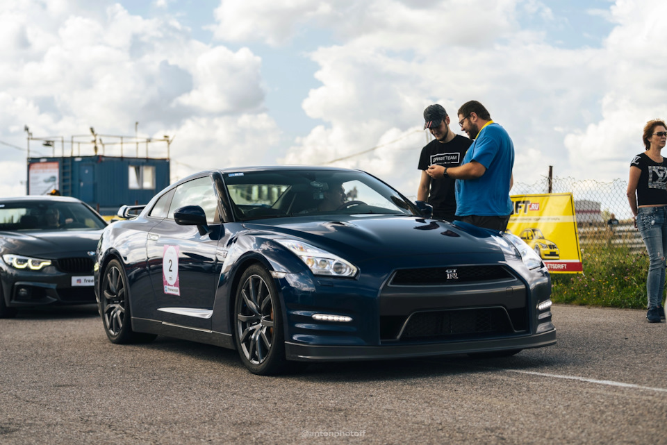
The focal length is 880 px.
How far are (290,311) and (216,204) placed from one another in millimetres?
1526

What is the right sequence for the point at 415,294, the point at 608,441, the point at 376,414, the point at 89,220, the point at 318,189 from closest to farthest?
the point at 608,441 → the point at 376,414 → the point at 415,294 → the point at 318,189 → the point at 89,220

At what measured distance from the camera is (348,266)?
16.8ft

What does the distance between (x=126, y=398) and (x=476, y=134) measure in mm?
3809

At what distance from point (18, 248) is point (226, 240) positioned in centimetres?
571

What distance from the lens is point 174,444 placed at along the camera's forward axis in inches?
150

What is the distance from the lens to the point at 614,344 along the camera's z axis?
651 centimetres

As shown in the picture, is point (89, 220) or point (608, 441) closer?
point (608, 441)

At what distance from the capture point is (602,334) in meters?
7.21

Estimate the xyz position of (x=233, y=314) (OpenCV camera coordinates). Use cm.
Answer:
(-66, 61, 579)

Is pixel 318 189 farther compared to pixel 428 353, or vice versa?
pixel 318 189

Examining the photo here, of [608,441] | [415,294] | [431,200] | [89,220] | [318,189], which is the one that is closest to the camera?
[608,441]

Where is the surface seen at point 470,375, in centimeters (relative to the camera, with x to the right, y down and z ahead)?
(82, 91, 523)

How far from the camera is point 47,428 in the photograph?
168 inches

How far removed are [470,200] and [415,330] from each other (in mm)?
2107

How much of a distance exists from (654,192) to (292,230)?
427cm

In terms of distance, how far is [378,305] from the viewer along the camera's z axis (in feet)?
16.5

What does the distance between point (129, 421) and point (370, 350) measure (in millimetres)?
1444

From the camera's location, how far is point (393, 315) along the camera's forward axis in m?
5.07

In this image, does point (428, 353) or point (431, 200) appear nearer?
point (428, 353)

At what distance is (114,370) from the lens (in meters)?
6.19

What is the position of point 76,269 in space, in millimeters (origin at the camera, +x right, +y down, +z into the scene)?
(-3132, 566, 10648)

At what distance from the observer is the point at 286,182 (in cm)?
647
